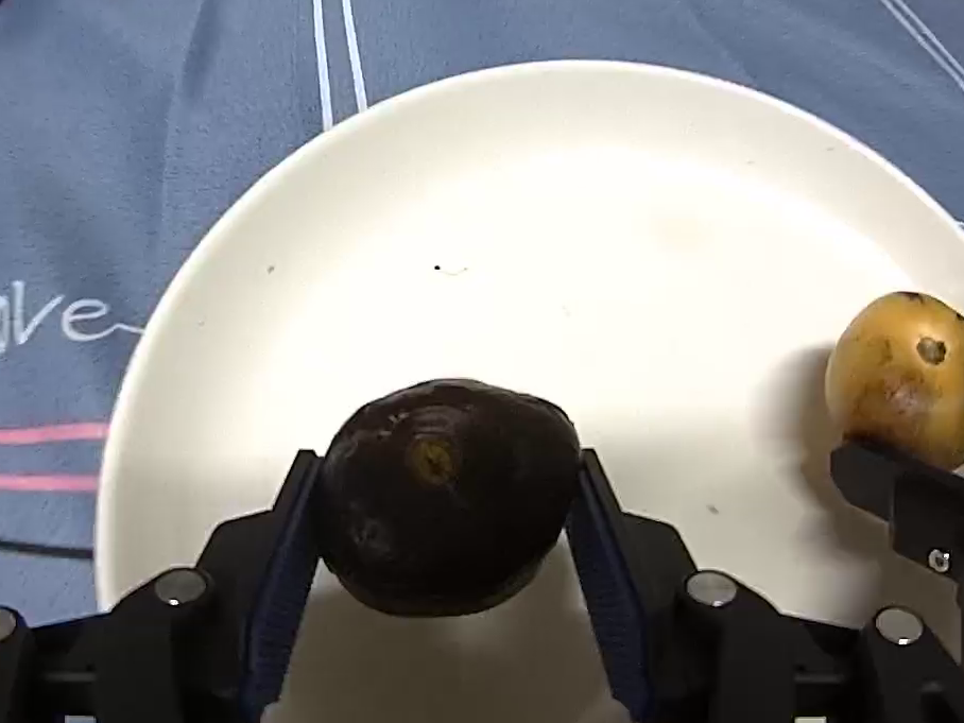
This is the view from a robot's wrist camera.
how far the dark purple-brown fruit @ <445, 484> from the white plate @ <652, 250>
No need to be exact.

11 cm

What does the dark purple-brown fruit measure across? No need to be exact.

4 cm

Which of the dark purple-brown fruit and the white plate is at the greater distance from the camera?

the white plate

